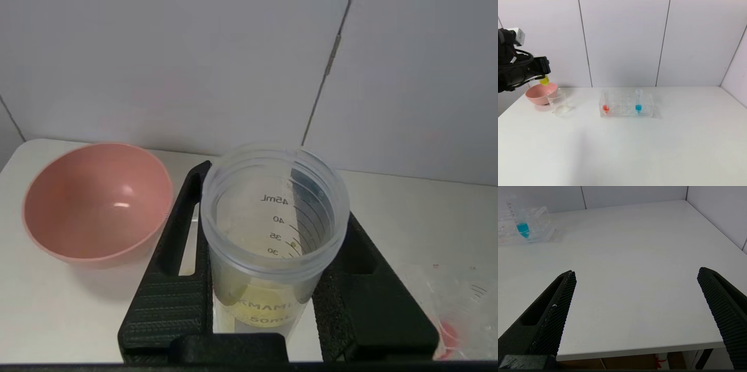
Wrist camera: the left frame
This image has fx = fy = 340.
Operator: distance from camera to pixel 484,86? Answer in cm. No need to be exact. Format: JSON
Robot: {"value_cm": 37}
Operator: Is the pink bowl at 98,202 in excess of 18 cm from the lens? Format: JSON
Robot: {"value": true}
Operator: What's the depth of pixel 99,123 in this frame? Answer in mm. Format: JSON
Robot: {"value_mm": 436}
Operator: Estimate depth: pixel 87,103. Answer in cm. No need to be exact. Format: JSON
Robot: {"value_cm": 41}
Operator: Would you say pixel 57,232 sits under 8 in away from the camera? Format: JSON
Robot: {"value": false}
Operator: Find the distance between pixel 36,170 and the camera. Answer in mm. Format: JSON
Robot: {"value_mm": 431}
